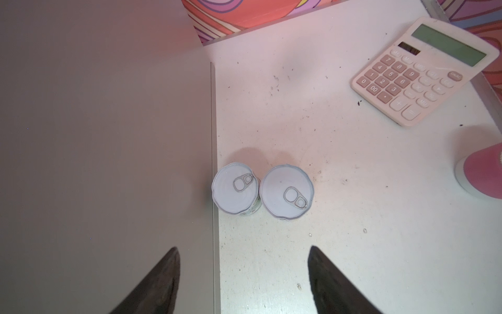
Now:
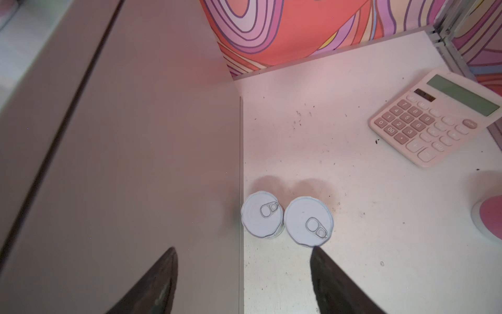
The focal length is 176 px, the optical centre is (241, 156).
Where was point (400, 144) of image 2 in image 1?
[383, 103]
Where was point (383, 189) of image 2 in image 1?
[366, 153]
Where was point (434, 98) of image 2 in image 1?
[418, 51]
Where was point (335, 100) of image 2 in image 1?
[315, 61]
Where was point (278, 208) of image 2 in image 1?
[254, 180]
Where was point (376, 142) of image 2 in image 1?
[359, 104]
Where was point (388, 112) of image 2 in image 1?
[371, 69]
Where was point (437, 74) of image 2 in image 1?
[422, 24]
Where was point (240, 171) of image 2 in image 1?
[213, 145]
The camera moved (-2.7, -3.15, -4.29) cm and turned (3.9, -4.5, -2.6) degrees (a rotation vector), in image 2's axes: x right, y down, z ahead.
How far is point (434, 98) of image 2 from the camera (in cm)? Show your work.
Same point in image 1: (418, 51)
Lens distortion: small, but non-square pixels can throw off triangulation
Depth by eye ≈ 32.4 cm
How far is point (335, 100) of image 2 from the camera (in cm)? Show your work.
Same point in image 1: (315, 61)
Lens distortion: small, but non-square pixels can throw off triangulation
Depth by eye ≈ 41.5 cm
